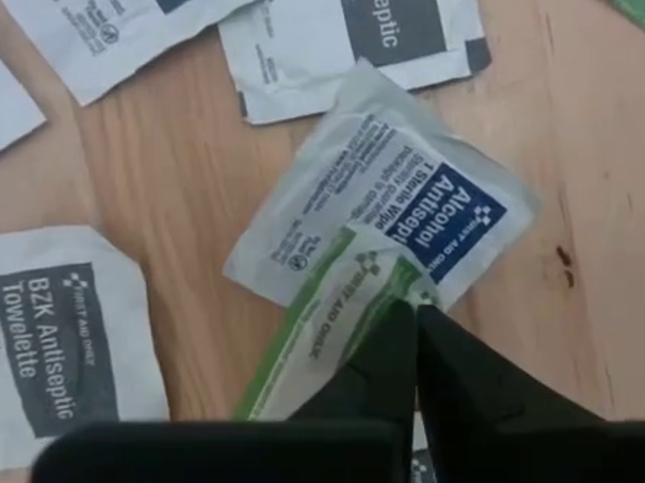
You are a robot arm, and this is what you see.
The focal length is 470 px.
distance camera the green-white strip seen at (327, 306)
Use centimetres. 9.1 cm or so.
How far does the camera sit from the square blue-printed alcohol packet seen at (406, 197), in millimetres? Approximately 88 mm.
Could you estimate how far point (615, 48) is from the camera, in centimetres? I'd say 8.6 cm.
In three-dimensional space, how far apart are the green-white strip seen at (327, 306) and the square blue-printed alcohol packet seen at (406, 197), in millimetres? Approximately 26 mm.
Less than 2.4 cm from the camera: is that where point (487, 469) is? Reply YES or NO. NO
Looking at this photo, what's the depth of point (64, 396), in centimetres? The camera is 9.6 cm from point (64, 396).
